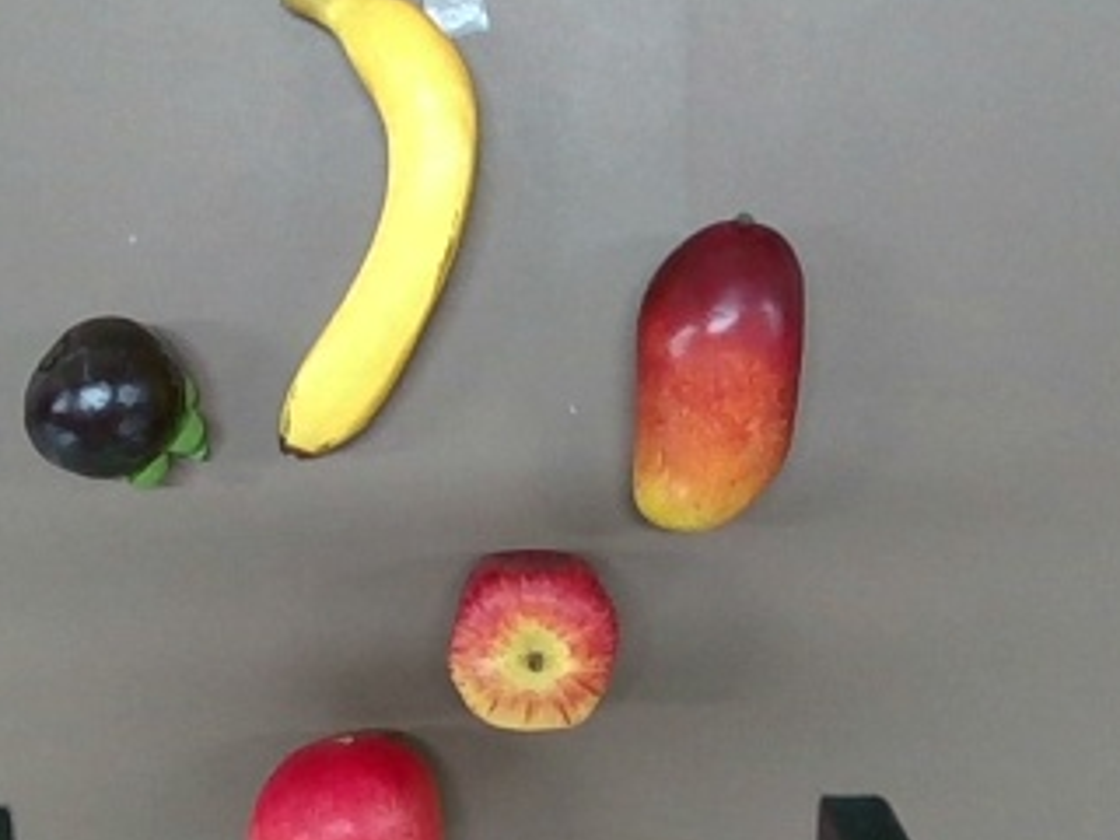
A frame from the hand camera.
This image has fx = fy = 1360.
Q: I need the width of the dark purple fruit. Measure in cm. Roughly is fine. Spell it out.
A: Six centimetres
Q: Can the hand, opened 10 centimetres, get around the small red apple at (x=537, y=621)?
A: Yes
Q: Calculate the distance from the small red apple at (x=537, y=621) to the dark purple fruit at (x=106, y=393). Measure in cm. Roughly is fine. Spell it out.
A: Eighteen centimetres
